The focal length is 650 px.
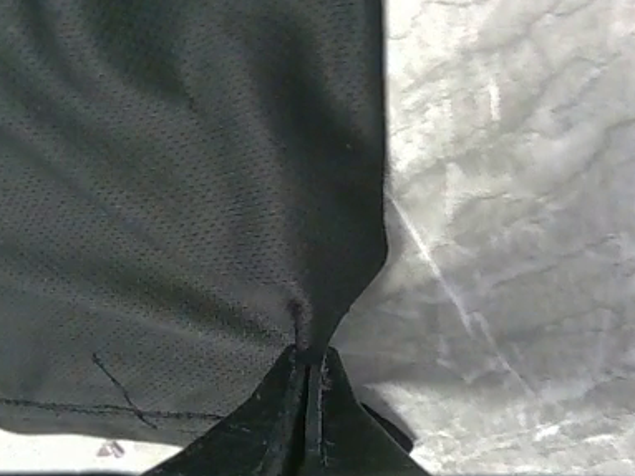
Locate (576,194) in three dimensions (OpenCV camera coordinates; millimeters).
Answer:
(45, -7, 113)

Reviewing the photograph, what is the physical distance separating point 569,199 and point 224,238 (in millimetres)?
69

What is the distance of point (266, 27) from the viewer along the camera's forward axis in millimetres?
117

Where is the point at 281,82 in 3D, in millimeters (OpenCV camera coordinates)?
(-7, -28, 121)

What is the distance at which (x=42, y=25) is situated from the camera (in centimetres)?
13.2

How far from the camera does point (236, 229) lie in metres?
0.14

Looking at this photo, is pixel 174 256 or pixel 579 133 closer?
pixel 579 133

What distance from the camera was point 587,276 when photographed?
0.392ft

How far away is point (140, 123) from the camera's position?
13.5 centimetres

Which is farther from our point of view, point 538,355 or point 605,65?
point 538,355

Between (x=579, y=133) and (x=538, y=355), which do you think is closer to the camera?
(x=579, y=133)

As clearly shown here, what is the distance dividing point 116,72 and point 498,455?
11.6 cm

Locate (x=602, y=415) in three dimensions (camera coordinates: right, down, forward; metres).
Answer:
(0.060, 0.037, 0.132)

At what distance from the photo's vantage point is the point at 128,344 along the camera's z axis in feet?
0.56

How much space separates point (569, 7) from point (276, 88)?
51 mm

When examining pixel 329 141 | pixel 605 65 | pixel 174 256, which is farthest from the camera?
pixel 174 256

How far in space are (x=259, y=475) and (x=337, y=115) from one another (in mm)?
68

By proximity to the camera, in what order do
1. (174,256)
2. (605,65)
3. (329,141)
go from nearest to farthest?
(605,65), (329,141), (174,256)

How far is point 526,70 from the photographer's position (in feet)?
0.35

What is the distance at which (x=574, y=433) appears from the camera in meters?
0.14

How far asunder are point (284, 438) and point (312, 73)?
0.211 ft

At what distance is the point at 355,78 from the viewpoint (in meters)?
0.12
